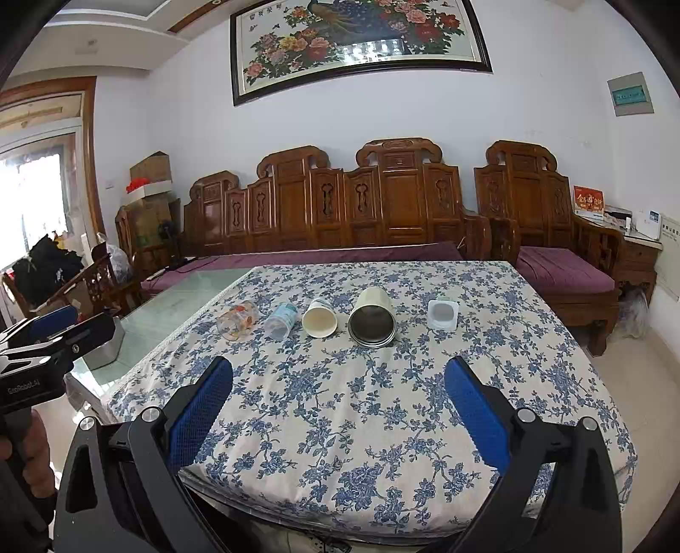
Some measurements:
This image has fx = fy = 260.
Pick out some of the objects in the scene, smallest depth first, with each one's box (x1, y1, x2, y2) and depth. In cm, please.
- blue floral tablecloth: [107, 262, 637, 540]; 32.1 cm
- white paper cup: [348, 287, 397, 348]; 49.1 cm
- white paper cup: [302, 298, 337, 338]; 53.8 cm
- clear plastic cup: [264, 302, 298, 341]; 55.9 cm
- clear plastic cup: [218, 301, 259, 341]; 56.1 cm
- purple seat cushion: [142, 242, 462, 293]; 129.5 cm
- carved wooden sofa: [183, 138, 491, 259]; 144.8 cm
- cardboard box: [128, 194, 171, 248]; 164.7 cm
- cardboard box: [130, 151, 172, 183]; 170.8 cm

